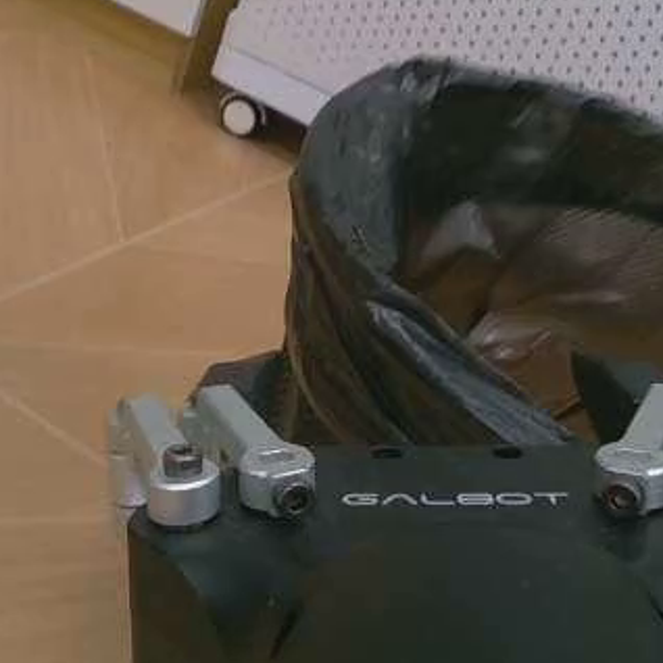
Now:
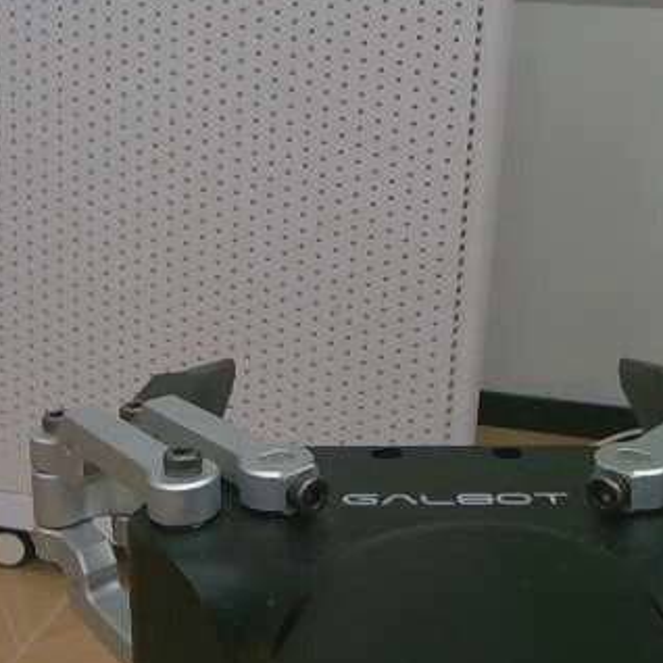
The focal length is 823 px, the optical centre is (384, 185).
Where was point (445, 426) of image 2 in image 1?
out of view
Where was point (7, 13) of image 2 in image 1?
out of view
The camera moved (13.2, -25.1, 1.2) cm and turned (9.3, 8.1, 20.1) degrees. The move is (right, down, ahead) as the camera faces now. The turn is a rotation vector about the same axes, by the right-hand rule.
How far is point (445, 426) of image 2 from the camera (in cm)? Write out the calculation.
In image 1: out of view, so can't triangulate
Depth ≈ 81.1 cm
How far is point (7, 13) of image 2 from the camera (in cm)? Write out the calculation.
In image 1: out of view, so can't triangulate
Depth ≈ 81.5 cm
